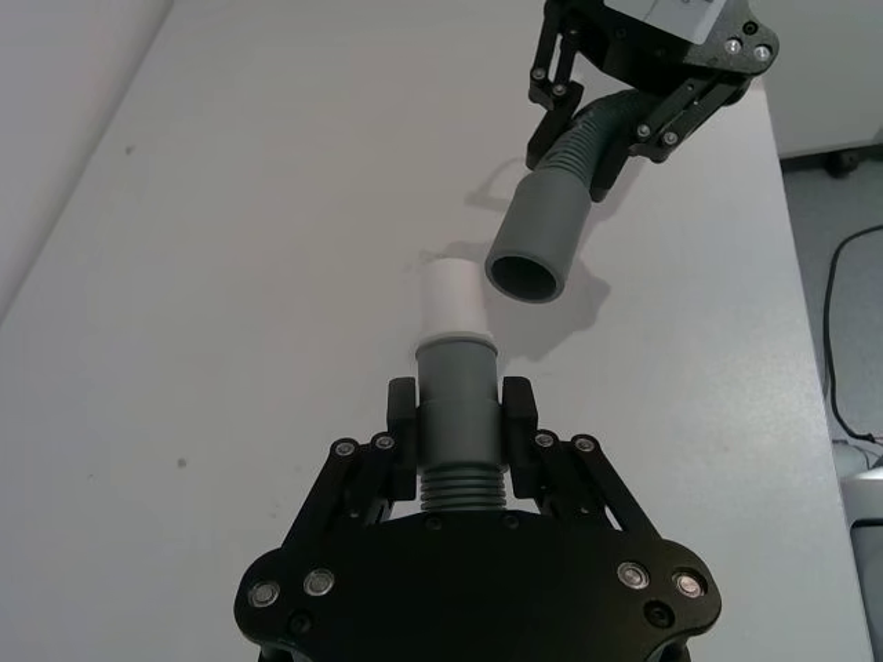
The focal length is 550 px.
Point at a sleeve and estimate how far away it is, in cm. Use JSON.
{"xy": [529, 250], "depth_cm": 17.4}
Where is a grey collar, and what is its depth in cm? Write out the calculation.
Position in the image: (455, 399)
Endpoints: (417, 422), (500, 422)
Apparent size = 500 − 417 = 83 px
True size ≈ 2.4 cm
Depth = focal length × true size / apparent size = 550 × 2.4 / 83 = 15.9 cm
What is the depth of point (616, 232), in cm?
32.4
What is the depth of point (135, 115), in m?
0.458
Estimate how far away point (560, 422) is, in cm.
27.9
